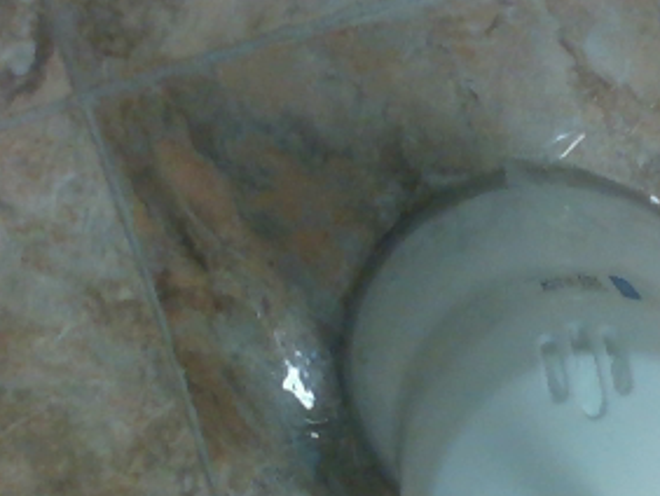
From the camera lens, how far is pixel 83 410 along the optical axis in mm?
503

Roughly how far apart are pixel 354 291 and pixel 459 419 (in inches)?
5.95

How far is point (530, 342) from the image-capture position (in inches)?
13.60

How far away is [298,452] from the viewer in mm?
500

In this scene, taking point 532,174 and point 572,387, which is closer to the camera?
point 572,387

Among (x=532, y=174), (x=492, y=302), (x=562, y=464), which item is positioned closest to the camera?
(x=562, y=464)

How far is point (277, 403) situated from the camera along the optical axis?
0.50m

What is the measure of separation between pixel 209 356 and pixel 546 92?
0.483 ft

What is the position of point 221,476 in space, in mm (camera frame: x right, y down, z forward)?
(-39, 81, 503)

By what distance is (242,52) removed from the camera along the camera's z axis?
0.48 meters

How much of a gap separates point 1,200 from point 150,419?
91 millimetres

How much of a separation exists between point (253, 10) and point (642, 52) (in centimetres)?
12.9

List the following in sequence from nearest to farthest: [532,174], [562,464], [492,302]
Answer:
[562,464] < [492,302] < [532,174]

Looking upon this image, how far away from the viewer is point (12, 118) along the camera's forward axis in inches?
19.20

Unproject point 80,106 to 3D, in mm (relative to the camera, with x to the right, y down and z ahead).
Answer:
(-84, -47, 486)

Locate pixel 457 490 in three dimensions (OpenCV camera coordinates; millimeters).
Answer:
(30, 58, 335)

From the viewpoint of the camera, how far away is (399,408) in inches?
16.59

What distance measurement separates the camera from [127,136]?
1.597 ft

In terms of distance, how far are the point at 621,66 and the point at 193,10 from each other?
143 mm

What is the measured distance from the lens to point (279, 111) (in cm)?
48.1

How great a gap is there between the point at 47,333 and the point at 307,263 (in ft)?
0.31

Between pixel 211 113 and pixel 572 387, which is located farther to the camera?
pixel 211 113

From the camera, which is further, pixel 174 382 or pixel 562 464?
pixel 174 382
